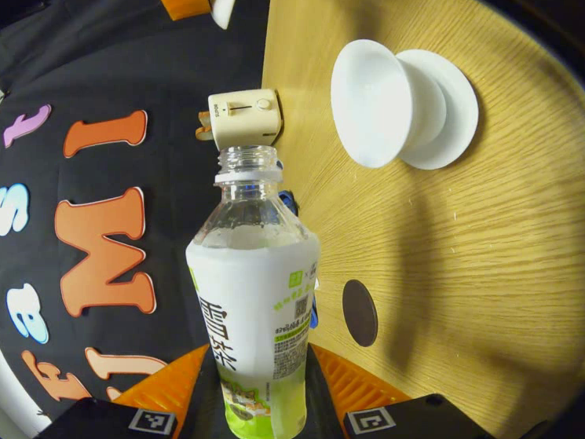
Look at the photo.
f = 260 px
What distance separates the surface at (91, 158) from the surface at (256, 246)?
=> 72.0 centimetres
Distance of the surface at (91, 158) from the lens?
=> 51.1 centimetres
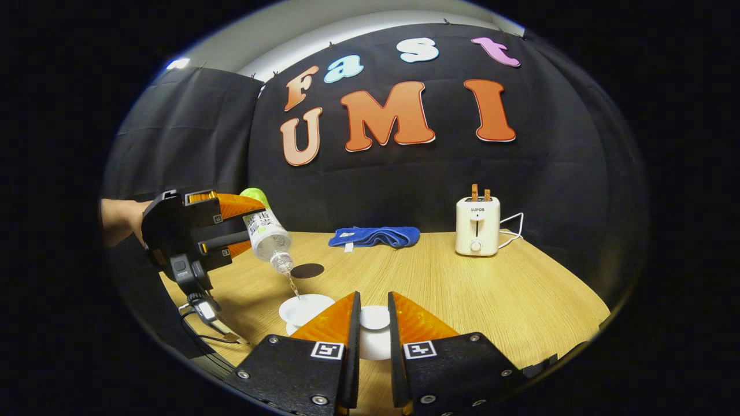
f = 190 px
What distance separates the surface at (284, 127) from the surface at (337, 342)?
=> 103.8 centimetres
Distance of the surface at (386, 214) from the lens?
=> 71.4 centimetres
